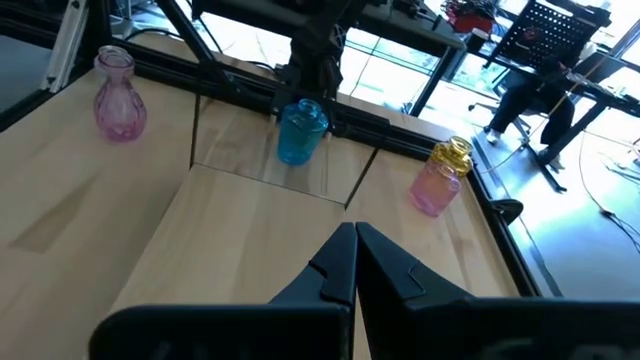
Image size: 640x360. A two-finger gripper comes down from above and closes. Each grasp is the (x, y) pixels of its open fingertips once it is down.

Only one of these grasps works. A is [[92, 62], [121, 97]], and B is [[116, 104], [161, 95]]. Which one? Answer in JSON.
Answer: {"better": "A", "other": "misses"}

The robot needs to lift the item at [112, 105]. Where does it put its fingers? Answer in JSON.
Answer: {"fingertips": [[86, 80], [144, 84]]}

